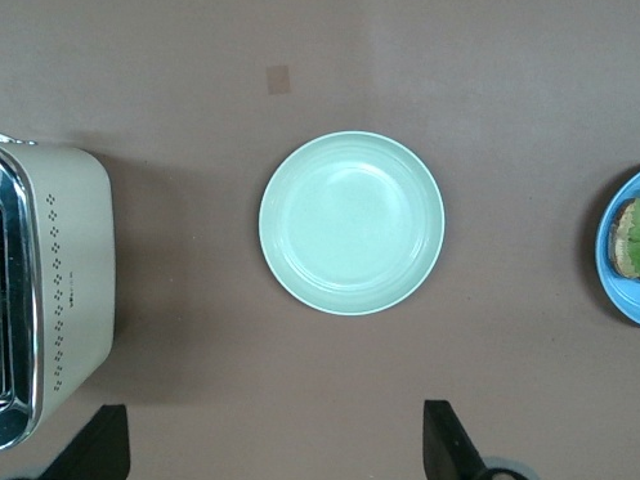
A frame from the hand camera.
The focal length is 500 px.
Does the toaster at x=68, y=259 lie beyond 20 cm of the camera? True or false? True.
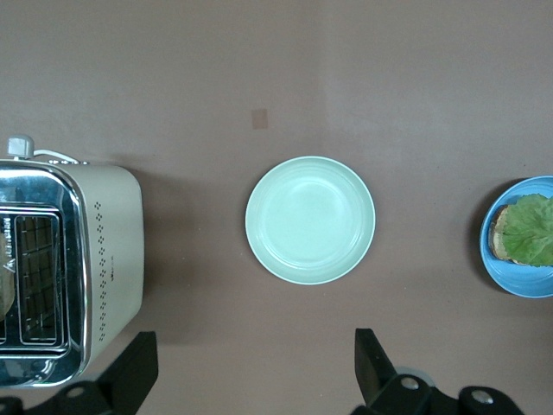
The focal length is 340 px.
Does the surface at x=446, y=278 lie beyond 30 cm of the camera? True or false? True.
